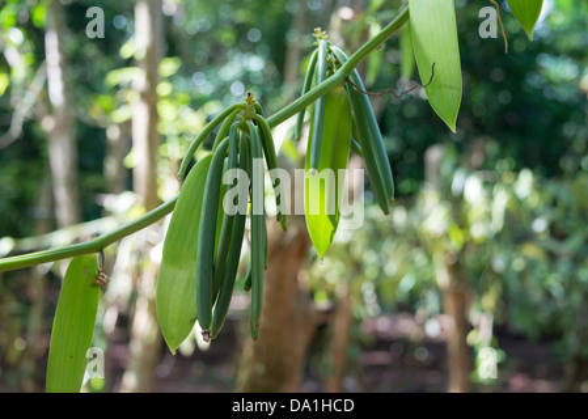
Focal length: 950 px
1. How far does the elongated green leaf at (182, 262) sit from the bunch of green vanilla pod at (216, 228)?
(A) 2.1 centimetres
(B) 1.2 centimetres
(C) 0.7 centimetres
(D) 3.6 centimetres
(D)
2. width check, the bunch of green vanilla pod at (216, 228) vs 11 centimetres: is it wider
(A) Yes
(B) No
(B)
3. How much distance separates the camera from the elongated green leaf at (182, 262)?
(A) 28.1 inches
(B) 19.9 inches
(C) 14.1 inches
(A)
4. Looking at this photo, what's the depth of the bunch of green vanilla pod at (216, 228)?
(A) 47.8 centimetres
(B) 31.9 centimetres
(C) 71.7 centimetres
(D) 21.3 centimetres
(C)
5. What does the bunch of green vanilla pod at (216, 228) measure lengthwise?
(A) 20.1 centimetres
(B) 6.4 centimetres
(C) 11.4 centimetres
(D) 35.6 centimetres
(A)
